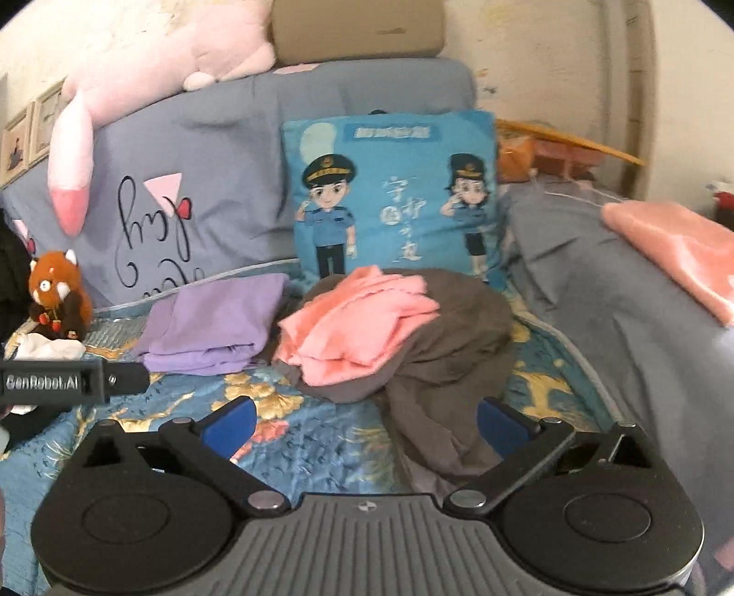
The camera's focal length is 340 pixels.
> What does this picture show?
It shows a gripper's view of a fabric-covered sofa or bed with folded and crumpled cloths, plush toys and a blue cartoon cushion on it.
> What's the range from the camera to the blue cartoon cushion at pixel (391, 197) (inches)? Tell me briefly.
About 22 inches.
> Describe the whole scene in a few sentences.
A gripper with two dark jaws and blue tips is in front of a sofa or bed covered with a patterned blue cloth. Purple, pink and brownish-grey fabrics lie on it, in front of a blue cushion printed with two cartoon police officers. A long pink plush toy rests along the top of the grey backrest, and a red panda plush sits at the left.
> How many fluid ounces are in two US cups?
16 fluid ounces
